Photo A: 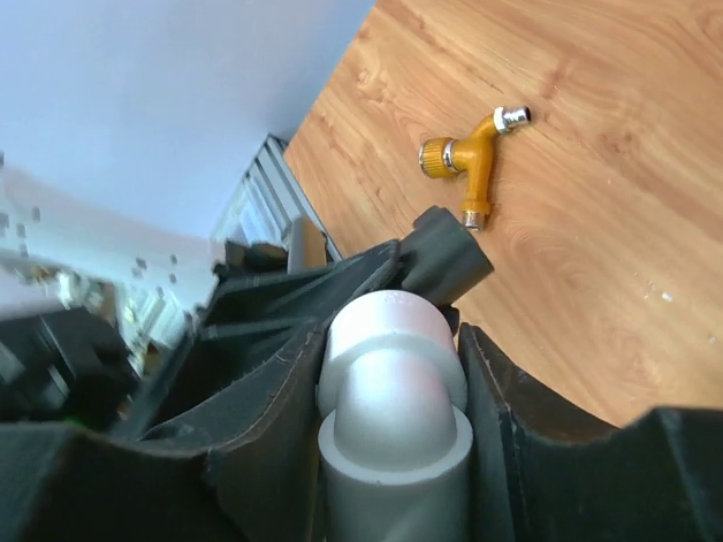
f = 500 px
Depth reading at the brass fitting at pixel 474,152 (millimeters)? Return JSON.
{"estimate_mm": 439}
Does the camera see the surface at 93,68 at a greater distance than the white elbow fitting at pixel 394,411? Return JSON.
{"estimate": true}
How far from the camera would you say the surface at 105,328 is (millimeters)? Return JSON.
{"estimate_mm": 268}
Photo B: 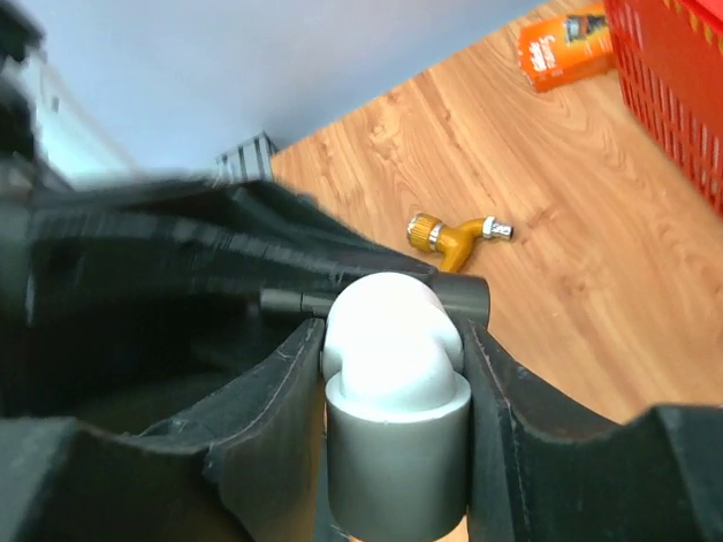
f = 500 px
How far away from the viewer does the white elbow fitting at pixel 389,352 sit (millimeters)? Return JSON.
{"estimate_mm": 109}
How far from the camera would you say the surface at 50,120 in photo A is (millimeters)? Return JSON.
{"estimate_mm": 632}
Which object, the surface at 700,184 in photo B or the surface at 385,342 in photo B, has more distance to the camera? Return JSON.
{"estimate": "surface at 700,184 in photo B"}
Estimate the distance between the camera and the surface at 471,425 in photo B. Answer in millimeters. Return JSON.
{"estimate_mm": 100}
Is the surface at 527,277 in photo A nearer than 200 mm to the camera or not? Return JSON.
{"estimate": false}
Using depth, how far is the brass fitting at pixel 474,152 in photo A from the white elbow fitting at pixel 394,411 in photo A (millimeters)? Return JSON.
{"estimate_mm": 383}
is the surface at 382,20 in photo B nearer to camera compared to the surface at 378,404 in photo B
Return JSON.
{"estimate": false}
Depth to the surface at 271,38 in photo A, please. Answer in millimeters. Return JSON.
{"estimate_mm": 668}
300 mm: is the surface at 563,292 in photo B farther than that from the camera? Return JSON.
{"estimate": true}
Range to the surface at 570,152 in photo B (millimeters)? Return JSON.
{"estimate_mm": 526}
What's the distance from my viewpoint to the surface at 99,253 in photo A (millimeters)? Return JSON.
{"estimate_mm": 434}
